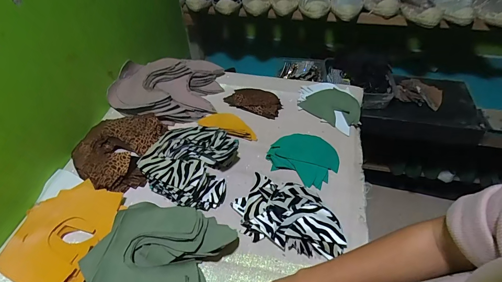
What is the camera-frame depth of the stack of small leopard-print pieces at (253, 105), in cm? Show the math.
Edge pixels: (223, 98), (277, 116)
Physical size parallel to the image plane ≈ 14.6 cm
Size in pixels = √((277 − 223)² + (116 − 98)²) = 57 px
Focal length ≈ 290 px
Distance = focal length × physical size ÷ size in pixels = 290 × 14.6 ÷ 57 = 74.3 cm
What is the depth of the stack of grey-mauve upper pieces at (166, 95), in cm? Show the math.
Edge pixels: (111, 84), (222, 92)
Physical size parallel to the image plane ≈ 28.3 cm
Size in pixels = √((222 − 111)² + (92 − 84)²) = 111 px
Distance = focal length × physical size ÷ size in pixels = 290 × 28.3 ÷ 111 = 73.9 cm
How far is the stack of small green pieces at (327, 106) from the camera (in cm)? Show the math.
Edge pixels: (309, 95), (358, 122)
Physical size parallel to the image plane ≈ 13.7 cm
Size in pixels = √((358 − 309)² + (122 − 95)²) = 56 px
Distance = focal length × physical size ÷ size in pixels = 290 × 13.7 ÷ 56 = 70.9 cm
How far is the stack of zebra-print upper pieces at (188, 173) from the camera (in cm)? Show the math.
Edge pixels: (137, 163), (232, 163)
Physical size parallel to the image plane ≈ 19.1 cm
Size in pixels = 232 − 137 = 95 px
Distance = focal length × physical size ÷ size in pixels = 290 × 19.1 ÷ 95 = 58.3 cm
